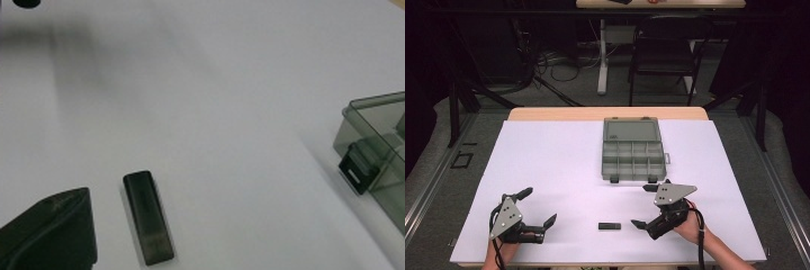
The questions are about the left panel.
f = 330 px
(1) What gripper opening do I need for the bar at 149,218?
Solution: Maybe 0.7in.
